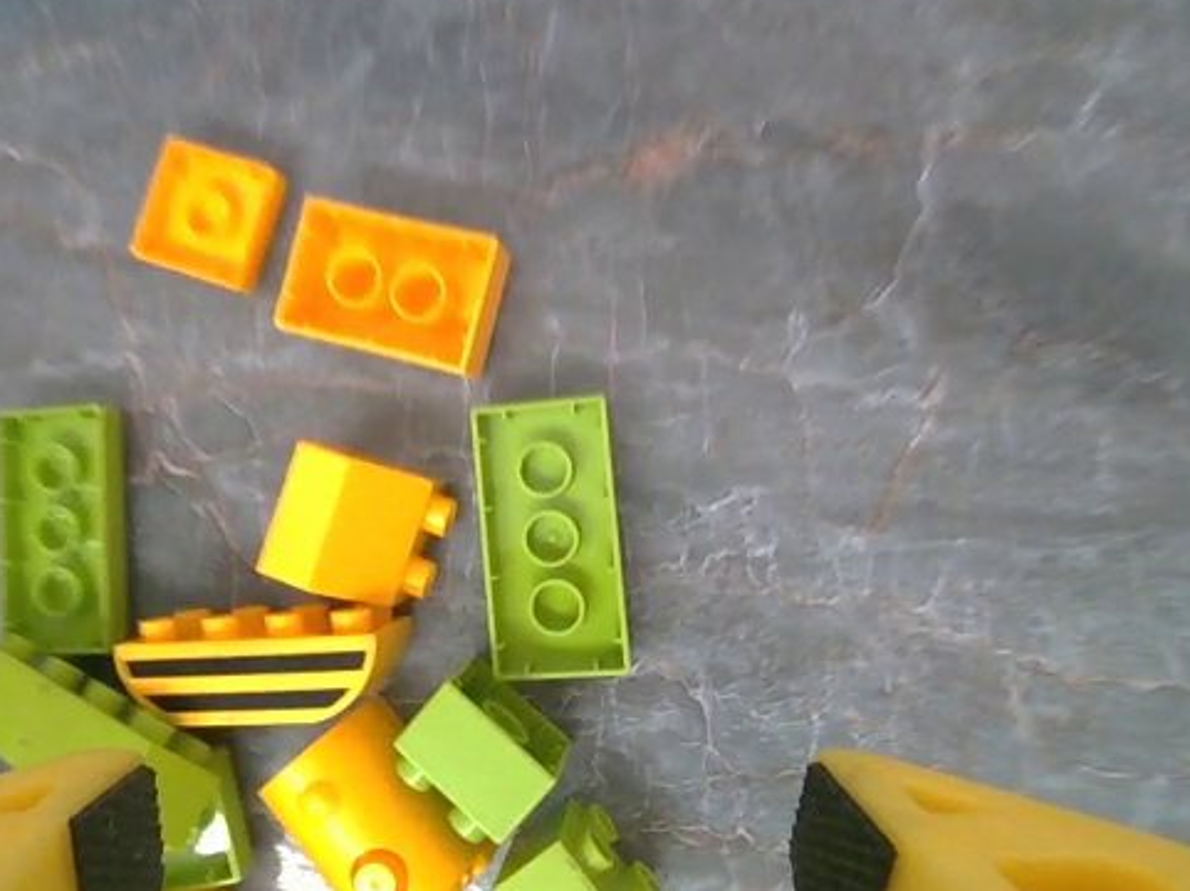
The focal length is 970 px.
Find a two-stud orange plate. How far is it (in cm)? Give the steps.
Location: (392, 285)
Edges: (290, 258), (499, 310)
Size in pixels = sqrt((499 - 290)^2 + (310 - 258)^2) = 215 px
Physical size: about 5.1 cm
Distance = focal length * physical size / size in pixels = 970 * 5.1 / 215 = 23.0 cm
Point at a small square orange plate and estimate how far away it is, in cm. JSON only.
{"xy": [209, 211], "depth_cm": 24.9}
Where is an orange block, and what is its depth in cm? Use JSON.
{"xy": [352, 525], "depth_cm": 21.8}
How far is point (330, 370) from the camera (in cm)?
25.1
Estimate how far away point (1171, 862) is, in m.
0.068
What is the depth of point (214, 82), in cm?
26.2
